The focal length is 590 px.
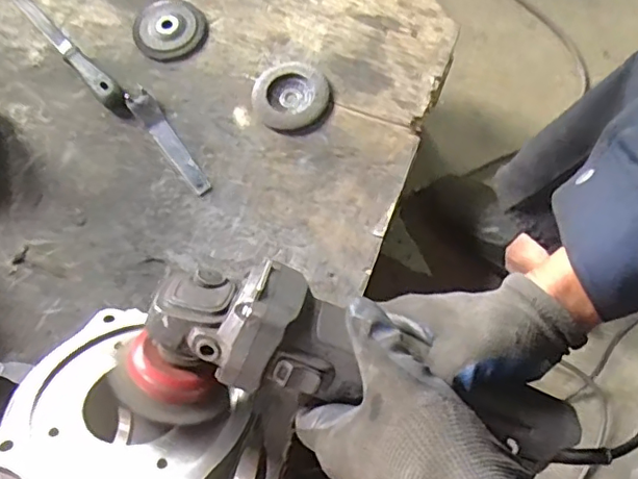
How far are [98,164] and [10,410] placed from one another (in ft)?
1.342

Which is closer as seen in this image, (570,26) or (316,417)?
(316,417)

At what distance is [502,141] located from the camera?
921 millimetres

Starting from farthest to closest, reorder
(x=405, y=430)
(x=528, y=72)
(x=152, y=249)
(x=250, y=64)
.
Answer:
(x=528, y=72) > (x=250, y=64) > (x=152, y=249) > (x=405, y=430)

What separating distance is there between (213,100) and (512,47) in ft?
1.703

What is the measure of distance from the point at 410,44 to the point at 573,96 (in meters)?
0.345

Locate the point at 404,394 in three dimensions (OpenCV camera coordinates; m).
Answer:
(0.043, 0.078, 0.297)

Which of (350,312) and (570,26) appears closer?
(350,312)

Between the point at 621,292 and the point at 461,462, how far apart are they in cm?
15.9

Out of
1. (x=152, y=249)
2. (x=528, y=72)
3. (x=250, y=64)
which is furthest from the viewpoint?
(x=528, y=72)

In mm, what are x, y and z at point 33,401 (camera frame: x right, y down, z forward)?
(-194, 110, 398)

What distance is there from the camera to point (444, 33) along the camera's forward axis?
29.70 inches

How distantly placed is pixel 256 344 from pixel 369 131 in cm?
44.0

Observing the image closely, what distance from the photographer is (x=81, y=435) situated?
1.247 ft

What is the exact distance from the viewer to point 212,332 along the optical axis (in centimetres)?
34.4

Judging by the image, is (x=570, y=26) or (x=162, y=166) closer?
(x=162, y=166)

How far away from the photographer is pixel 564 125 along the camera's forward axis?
55.9 centimetres

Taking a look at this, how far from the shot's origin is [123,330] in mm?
450

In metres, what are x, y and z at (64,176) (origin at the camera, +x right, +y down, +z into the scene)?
(-0.317, -0.078, 0.729)

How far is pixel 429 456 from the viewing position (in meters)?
0.278

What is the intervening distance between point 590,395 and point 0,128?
82.5 cm

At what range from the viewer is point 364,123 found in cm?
72.6

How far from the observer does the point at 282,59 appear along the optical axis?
77.1cm
